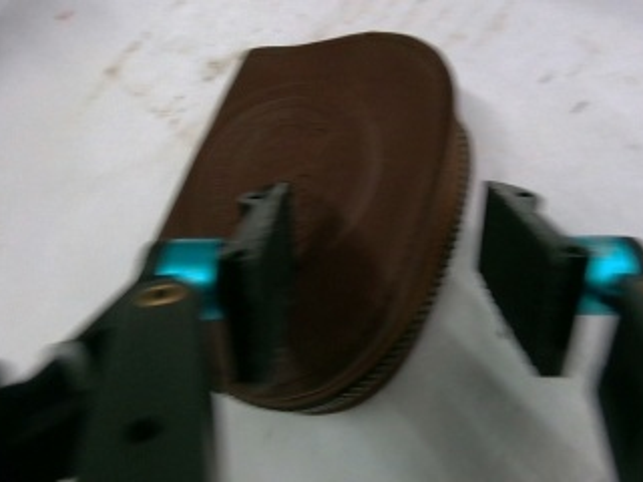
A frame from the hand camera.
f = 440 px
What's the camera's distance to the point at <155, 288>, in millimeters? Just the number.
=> 72
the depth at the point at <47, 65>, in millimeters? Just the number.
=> 269
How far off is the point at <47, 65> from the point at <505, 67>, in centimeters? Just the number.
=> 26.3
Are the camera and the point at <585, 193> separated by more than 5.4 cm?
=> yes
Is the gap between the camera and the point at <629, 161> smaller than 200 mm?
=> yes
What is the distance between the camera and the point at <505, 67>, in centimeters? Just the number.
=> 13.6
